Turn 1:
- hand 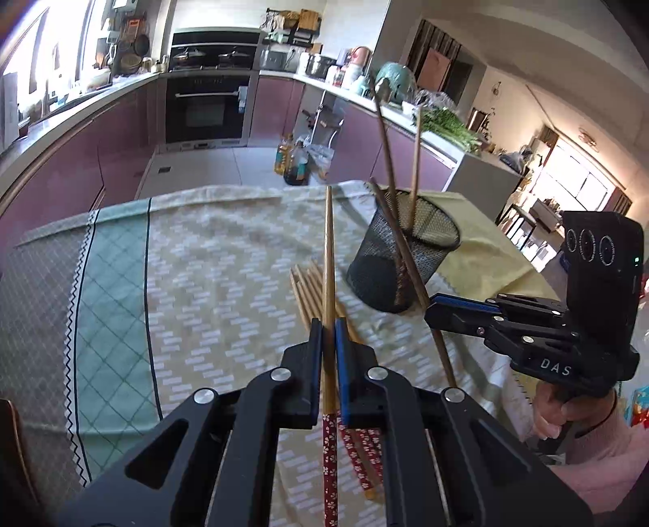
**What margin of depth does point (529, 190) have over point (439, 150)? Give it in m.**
3.664 m

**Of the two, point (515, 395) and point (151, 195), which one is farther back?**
point (151, 195)

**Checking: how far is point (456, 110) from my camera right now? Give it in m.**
1.002 m

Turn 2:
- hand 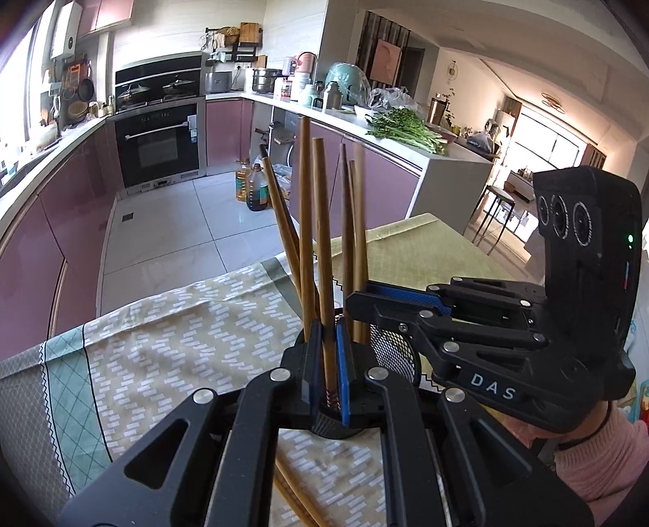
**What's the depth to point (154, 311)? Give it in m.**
0.240 m

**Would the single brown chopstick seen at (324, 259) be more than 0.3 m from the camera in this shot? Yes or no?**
no

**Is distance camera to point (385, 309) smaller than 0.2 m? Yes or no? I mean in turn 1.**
no

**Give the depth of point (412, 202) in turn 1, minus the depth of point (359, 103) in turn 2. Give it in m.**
-1.180 m

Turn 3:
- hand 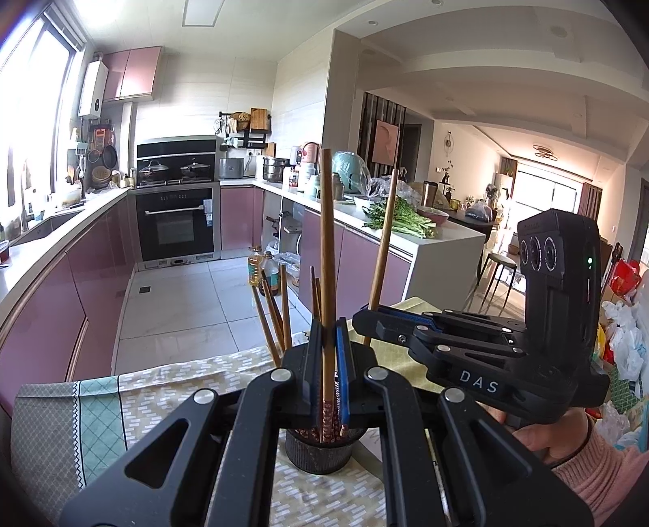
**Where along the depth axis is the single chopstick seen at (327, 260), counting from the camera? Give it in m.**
0.118 m

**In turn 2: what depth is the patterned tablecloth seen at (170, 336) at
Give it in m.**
0.229 m

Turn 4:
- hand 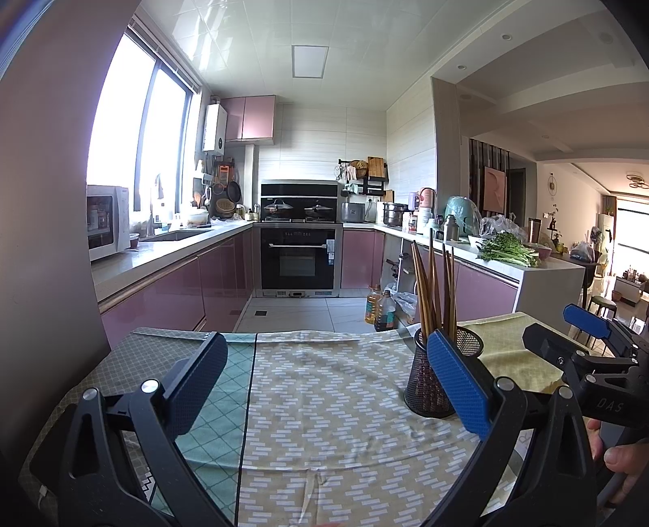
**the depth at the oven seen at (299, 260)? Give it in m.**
2.590 m

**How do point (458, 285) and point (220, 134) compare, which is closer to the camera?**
point (458, 285)

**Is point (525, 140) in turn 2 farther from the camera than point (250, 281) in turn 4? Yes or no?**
yes

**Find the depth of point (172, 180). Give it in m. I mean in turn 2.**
1.933 m

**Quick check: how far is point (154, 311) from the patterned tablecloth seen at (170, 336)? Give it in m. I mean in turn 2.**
0.041 m

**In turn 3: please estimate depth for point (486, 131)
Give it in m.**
4.026 m

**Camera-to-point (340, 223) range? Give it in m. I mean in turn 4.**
2.560 m

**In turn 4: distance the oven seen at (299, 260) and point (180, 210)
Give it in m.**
1.329 m

